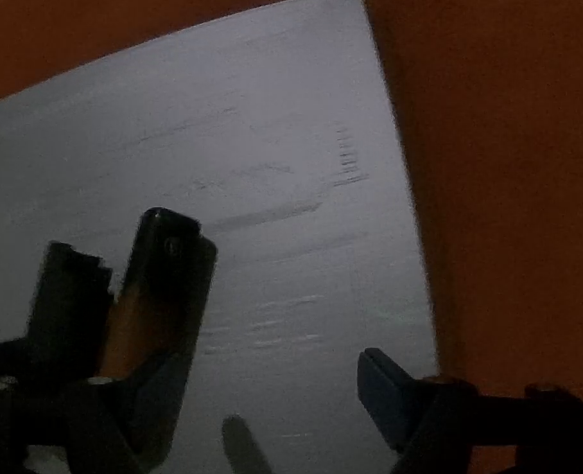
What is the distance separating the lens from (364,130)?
196mm

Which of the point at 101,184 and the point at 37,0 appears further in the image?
the point at 37,0

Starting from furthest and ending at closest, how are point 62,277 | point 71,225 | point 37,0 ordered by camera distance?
point 37,0 → point 71,225 → point 62,277

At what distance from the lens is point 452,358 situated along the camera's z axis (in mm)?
197

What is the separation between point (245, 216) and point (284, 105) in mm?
53

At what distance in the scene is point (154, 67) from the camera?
0.231 meters

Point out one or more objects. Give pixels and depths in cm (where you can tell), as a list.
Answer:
- orange cloth (561,133): 21.2 cm
- board (272,133)

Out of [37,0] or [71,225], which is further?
[37,0]

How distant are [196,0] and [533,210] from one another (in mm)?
251

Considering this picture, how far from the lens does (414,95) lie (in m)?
0.236

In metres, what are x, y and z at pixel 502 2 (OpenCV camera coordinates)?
(0.124, -0.138, 0.239)

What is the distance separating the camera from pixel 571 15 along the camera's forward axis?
22.6 centimetres

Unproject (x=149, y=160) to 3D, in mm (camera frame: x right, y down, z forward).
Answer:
(-66, -36, 215)

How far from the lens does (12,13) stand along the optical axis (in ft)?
1.213

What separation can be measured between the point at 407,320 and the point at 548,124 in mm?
134

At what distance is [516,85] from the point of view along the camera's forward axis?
224mm

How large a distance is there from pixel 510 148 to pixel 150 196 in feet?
0.568

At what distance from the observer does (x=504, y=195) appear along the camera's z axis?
0.695 feet
